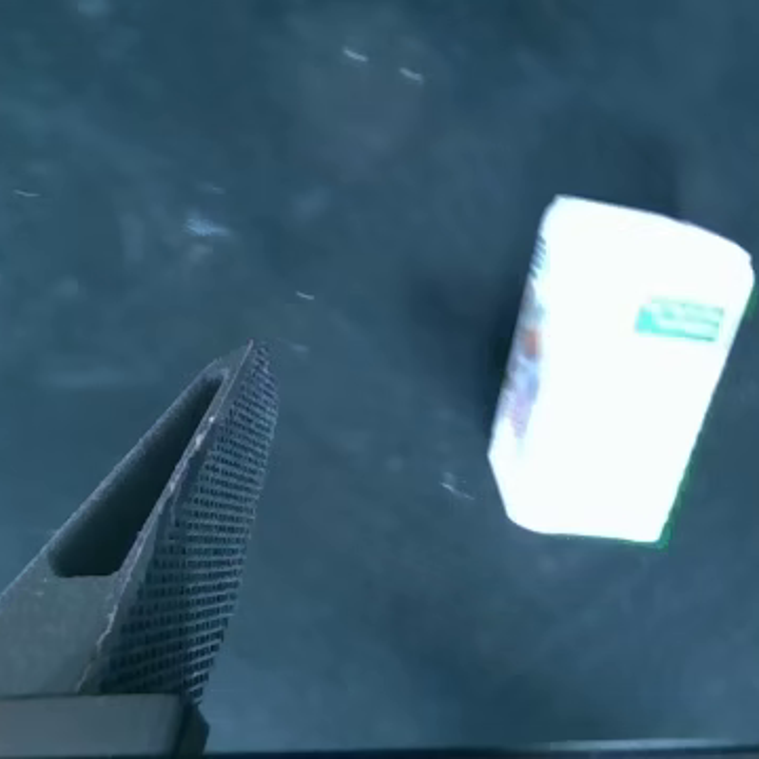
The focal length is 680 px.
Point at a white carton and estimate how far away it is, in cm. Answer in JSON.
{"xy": [639, 285], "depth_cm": 15.1}
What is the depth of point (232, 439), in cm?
10.0
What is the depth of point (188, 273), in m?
0.18
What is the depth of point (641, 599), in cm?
23.8
